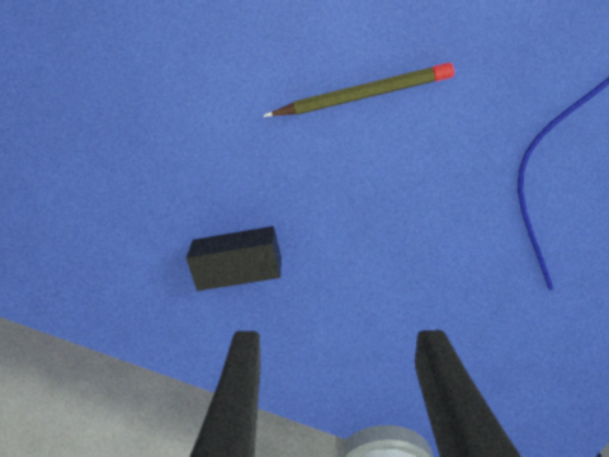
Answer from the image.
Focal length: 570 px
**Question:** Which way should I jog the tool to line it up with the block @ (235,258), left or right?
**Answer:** The side of the gripper that the block @ (235,258) is on is the left.

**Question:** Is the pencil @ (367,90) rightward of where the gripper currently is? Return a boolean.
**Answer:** true

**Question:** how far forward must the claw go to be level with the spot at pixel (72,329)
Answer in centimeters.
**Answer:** Depth-wise, along the approach, the spot at pixel (72,329) lies in front of the fingers by 27.9cm.

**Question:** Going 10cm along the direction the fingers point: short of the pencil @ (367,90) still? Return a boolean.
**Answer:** true

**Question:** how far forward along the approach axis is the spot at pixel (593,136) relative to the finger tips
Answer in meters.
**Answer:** In the gripper's forward direction, the gap from the tips to the spot at pixel (593,136) measures 0.270m.

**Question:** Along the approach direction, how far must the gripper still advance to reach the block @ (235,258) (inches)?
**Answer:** The remaining forward travel before the fingers are even with the block @ (235,258) is 9.7in.

